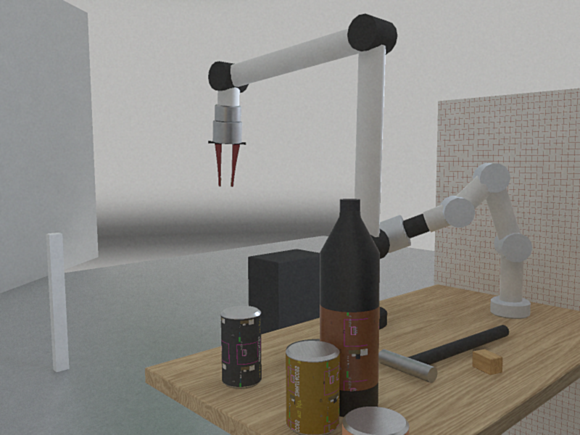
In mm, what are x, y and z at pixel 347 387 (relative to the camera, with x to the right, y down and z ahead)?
(82, 243, 784)

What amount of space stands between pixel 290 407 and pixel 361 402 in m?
0.11

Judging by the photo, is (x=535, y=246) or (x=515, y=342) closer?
(x=515, y=342)

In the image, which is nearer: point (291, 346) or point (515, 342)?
point (291, 346)

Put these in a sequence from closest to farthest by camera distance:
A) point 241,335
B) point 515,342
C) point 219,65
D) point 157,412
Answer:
point 241,335
point 515,342
point 219,65
point 157,412

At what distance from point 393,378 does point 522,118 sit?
817mm

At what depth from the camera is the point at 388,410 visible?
2.405ft

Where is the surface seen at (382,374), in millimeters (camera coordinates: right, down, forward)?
(159, 270, 945)

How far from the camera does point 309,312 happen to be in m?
2.60

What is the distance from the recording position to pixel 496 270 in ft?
4.85

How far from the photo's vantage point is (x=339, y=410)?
0.79 metres

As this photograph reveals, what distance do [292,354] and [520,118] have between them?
98.4 cm

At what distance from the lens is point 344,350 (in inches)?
30.67

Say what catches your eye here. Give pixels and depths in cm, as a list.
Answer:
- block [487,362]: 94.2 cm
- can [312,388]: 72.3 cm
- hammer [438,354]: 98.8 cm

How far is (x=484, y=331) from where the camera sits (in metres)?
1.09

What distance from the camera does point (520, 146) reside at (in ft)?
4.61

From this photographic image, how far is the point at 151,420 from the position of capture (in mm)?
2166

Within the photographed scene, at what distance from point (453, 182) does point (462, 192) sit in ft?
1.03
